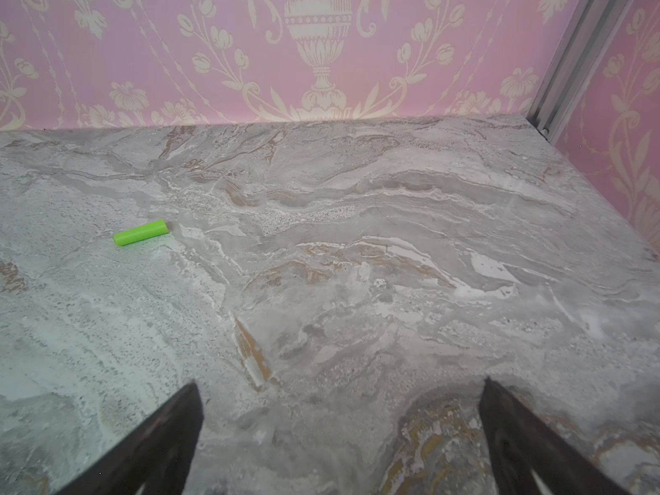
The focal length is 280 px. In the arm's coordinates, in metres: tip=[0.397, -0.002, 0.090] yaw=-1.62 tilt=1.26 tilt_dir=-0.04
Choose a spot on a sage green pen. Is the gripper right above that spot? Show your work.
Sage green pen: pixel (152, 229)
Where the gripper would land: (340, 452)
Offset right in the picture ~ -0.163 m
Offset up in the picture ~ 0.153 m
Picture right, in the arm's axes = (cos(yaw), sin(yaw)) = (cos(-1.62), sin(-1.62)) = (-0.049, -0.999)
Picture up, in the arm's axes = (-sin(yaw), cos(yaw)) = (0.999, -0.049)
Move = offset right * picture right + offset up * picture up = -0.163 * (-0.049, -0.999) + 0.153 * (0.999, -0.049) = (0.161, 0.155) m
Goal = tip + move = (0.397, -0.002) + (0.161, 0.155) = (0.558, 0.153) m
Distance to move = sqrt(0.161**2 + 0.155**2) = 0.223 m
Lined up (within 0.02 m)? 0.223 >= 0.02, so no
